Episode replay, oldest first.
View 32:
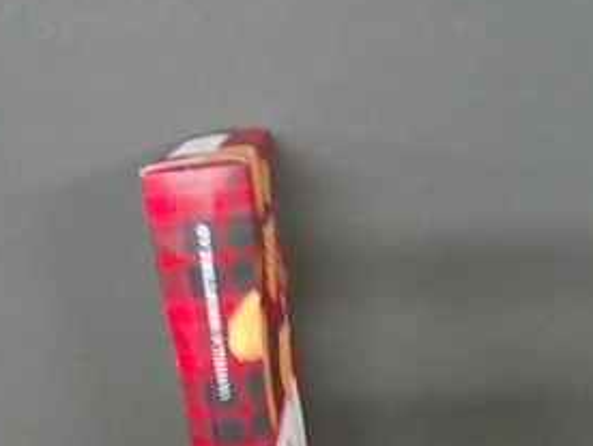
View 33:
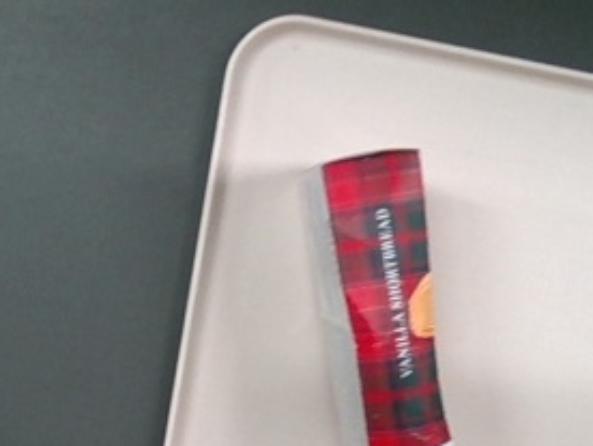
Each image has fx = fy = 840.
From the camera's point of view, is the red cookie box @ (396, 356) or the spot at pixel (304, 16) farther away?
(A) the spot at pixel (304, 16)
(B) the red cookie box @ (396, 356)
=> A
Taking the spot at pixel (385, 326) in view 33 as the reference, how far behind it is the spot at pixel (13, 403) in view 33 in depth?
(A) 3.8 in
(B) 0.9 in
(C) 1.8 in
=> A
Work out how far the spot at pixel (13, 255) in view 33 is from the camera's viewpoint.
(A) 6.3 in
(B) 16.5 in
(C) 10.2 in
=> B
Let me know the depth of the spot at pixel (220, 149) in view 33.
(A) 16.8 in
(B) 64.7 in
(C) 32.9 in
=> A
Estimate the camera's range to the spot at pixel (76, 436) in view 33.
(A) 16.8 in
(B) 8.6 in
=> A
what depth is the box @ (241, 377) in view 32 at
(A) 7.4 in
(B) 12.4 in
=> B
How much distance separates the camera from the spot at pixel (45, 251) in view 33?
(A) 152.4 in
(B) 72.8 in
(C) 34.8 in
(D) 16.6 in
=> D
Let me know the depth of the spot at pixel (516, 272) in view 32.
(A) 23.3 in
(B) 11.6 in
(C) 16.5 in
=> C
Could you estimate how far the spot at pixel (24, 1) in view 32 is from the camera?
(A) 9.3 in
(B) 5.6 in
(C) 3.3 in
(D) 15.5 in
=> D
